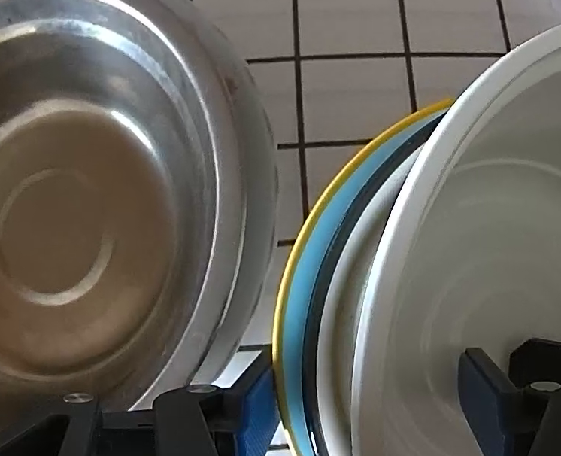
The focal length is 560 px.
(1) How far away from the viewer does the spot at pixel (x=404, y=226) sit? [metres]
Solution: Its depth is about 0.090 m.
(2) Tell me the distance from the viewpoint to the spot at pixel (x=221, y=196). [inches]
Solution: That's 6.4 in.
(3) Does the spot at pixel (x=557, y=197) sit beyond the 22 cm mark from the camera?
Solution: nope
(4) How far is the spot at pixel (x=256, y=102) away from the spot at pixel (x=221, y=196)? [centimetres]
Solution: They're about 3.7 cm apart.
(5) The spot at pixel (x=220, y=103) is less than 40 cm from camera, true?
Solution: yep
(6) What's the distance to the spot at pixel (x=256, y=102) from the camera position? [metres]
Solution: About 0.180 m.
